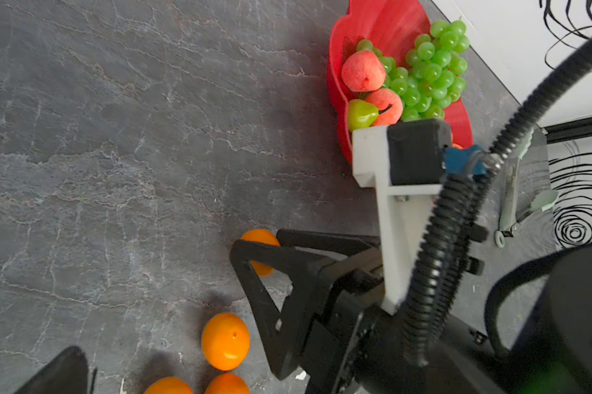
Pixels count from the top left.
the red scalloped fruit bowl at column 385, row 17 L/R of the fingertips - Right.
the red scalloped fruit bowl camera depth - 16 inches.
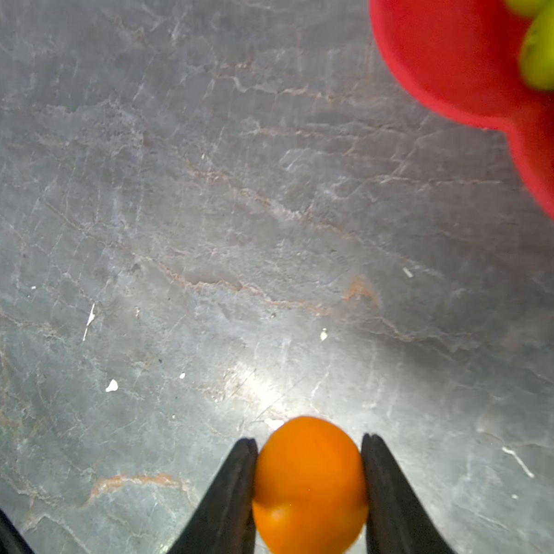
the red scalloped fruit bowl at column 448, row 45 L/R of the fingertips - Right.
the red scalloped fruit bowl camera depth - 5 inches.
